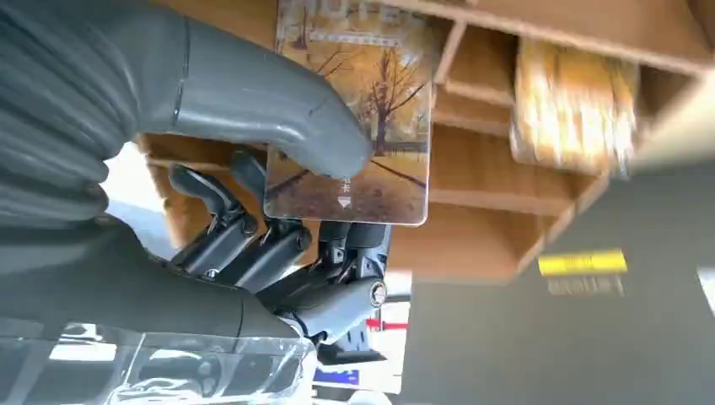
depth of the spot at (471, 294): 16 in
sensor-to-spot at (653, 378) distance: 11 in
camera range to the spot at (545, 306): 14 in
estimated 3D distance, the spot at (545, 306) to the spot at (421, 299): 5 in
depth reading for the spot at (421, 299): 17 in
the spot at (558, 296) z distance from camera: 14 in
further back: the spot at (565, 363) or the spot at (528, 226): The spot at (565, 363)
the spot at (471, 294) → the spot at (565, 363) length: 4 in
